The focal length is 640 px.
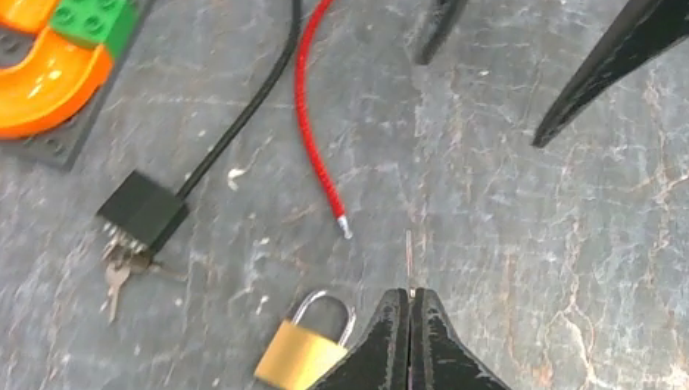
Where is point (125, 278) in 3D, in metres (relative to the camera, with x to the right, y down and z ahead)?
(-0.110, 0.043, 0.335)

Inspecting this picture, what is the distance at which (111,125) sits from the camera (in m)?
0.368

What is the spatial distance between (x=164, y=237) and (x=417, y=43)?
186 mm

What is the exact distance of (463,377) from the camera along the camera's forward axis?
90 millimetres

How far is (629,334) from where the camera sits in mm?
333

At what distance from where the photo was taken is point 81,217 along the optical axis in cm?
35.0

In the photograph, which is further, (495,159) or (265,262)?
(495,159)

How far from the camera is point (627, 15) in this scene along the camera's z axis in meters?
0.187

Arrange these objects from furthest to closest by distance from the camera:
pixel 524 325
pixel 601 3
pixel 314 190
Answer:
pixel 601 3, pixel 314 190, pixel 524 325

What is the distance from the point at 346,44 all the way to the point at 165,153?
123 mm

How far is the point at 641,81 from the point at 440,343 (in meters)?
0.344

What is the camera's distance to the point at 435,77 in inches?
15.10

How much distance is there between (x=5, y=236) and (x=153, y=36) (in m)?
0.136

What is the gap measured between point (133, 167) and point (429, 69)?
0.177 metres

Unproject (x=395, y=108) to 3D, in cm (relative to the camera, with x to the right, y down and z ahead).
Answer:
(3.1, -5.1, 37.6)

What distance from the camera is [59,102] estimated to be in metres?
0.341

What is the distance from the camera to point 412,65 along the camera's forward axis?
0.386m

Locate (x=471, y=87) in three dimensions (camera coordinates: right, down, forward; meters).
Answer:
(0.077, -0.065, 0.382)

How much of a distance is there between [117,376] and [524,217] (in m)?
0.229

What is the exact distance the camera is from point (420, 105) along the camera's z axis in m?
0.377

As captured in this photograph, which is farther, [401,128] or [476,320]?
[401,128]

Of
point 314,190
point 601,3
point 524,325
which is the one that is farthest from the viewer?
point 601,3

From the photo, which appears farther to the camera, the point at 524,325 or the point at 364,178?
the point at 364,178
